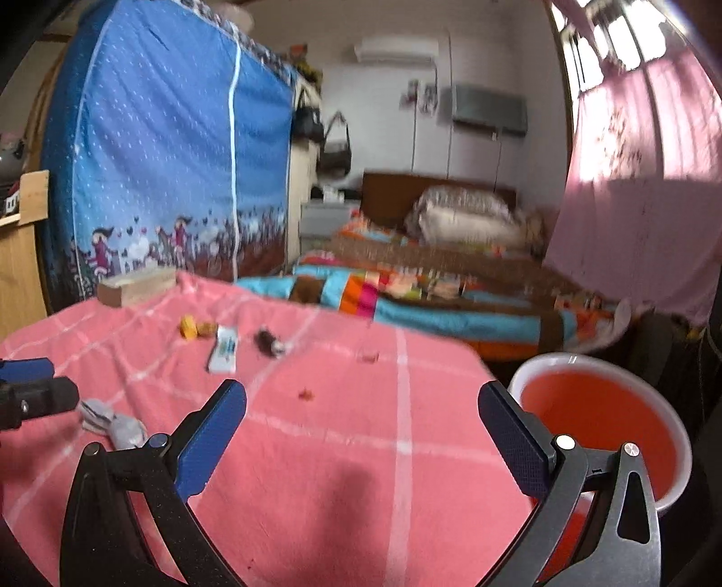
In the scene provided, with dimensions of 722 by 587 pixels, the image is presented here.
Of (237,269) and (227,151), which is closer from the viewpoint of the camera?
(227,151)

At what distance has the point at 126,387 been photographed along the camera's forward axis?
15.4cm

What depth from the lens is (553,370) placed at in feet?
0.966

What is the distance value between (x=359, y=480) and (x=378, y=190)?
8.056 feet

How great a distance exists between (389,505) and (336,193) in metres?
2.303

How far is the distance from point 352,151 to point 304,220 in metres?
0.873

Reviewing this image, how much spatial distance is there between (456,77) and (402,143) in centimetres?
94.1

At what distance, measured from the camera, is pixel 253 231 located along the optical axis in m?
1.378

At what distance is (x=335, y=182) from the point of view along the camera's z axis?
2.470 meters

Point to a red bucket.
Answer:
(600, 407)

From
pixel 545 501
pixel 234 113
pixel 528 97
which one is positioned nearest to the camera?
pixel 545 501

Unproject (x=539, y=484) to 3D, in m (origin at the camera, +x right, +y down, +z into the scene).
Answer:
(0.051, 0.051, 0.053)

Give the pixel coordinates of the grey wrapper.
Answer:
(113,422)

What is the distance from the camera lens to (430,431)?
0.531 feet

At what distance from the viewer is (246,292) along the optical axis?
396mm

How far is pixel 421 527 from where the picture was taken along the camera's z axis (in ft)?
0.334

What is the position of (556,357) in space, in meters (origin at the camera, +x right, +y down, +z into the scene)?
(0.272, 0.076, 0.305)

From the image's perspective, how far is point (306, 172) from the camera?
2.152 meters

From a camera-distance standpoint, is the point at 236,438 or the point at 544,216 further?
the point at 544,216
